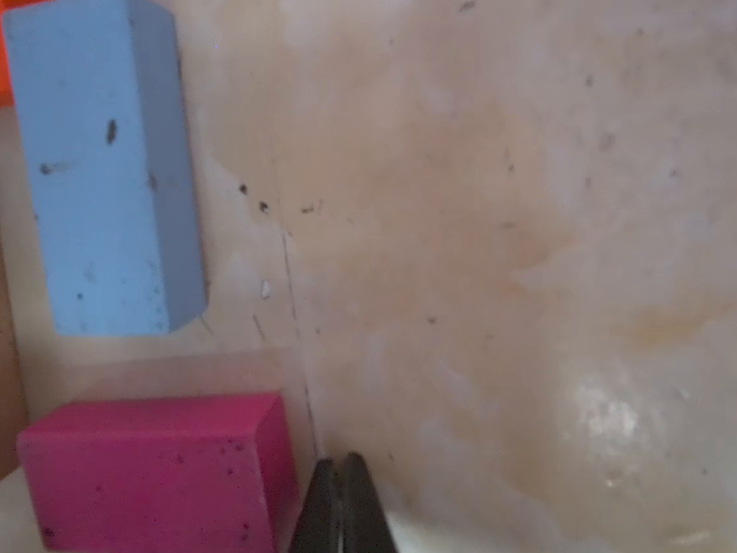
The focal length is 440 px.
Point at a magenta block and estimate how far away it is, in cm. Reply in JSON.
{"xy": [150, 477], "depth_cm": 9.4}
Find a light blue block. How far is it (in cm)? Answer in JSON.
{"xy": [93, 53], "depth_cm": 8.2}
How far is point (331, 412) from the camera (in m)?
0.10
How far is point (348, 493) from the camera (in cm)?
8.3
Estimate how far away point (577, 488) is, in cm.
8.8
